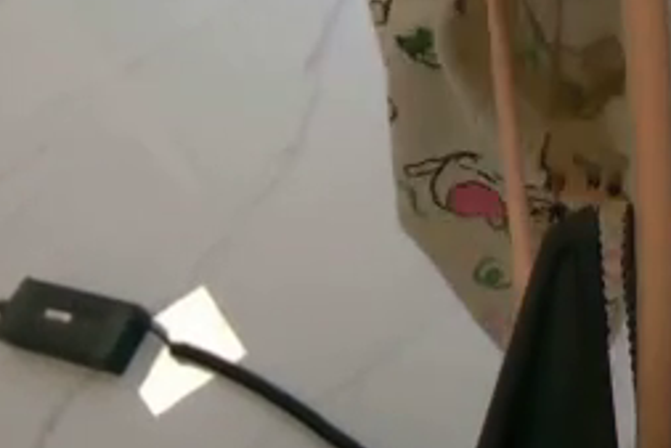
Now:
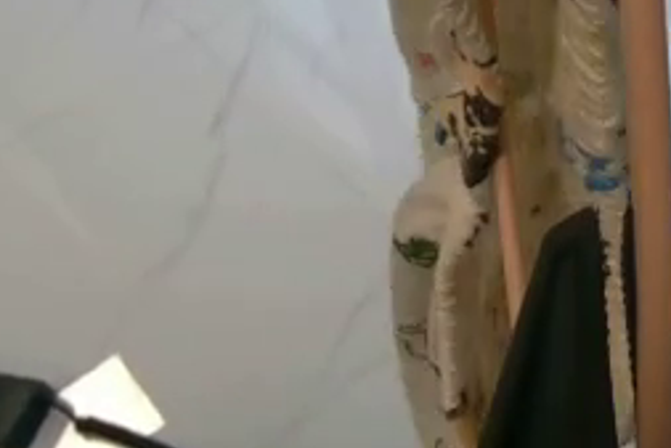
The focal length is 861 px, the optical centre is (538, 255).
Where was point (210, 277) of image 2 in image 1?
[301, 213]
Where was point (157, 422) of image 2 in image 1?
[240, 351]
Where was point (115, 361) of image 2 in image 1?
[202, 291]
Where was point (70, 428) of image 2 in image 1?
[164, 351]
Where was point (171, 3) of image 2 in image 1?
out of view
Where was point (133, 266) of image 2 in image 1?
[228, 199]
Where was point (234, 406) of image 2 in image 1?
[320, 341]
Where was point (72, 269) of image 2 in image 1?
[171, 199]
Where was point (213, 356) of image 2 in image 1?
[301, 291]
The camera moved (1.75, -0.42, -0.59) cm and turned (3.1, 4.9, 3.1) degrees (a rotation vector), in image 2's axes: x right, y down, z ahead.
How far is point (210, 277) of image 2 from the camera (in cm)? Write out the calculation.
Same point in image 1: (301, 213)
Lens distortion: small
With the camera's turn undone = (301, 213) rotated by (-3.1, -4.9, -3.1) degrees = (219, 274)
Parallax in x = 219 - 210 = 9 px, too small to triangulate
Estimated depth ≈ 125.9 cm
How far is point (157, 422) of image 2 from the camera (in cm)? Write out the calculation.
Same point in image 1: (240, 351)
Lens distortion: small
With the camera's turn undone = (240, 351) rotated by (-3.1, -4.9, -3.1) degrees = (159, 421)
Parallax in x = 159 - 157 = 2 px, too small to triangulate
Estimated depth ≈ 114.0 cm
